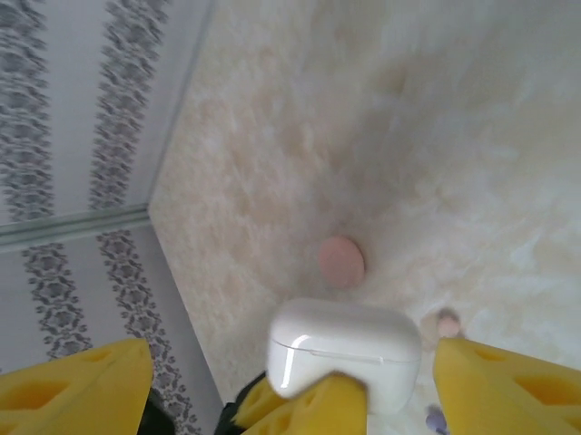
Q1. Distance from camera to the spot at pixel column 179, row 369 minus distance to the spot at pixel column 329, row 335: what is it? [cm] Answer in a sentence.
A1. The front-to-back separation from the spot at pixel column 329, row 335 back to the spot at pixel column 179, row 369 is 59.0 centimetres.

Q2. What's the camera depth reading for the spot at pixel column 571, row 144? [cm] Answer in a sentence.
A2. The range from the camera to the spot at pixel column 571, row 144 is 18.9 centimetres.

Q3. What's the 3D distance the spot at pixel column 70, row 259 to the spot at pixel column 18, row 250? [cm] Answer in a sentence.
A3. From the spot at pixel column 70, row 259 to the spot at pixel column 18, row 250 it is 9.0 centimetres.

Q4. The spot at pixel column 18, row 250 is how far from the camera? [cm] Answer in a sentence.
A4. From where the picture was taken, the spot at pixel column 18, row 250 is about 68.8 centimetres away.

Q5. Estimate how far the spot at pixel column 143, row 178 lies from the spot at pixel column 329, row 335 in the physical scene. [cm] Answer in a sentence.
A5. Measured point to point, the spot at pixel column 329, row 335 and the spot at pixel column 143, row 178 are 69.8 centimetres apart.

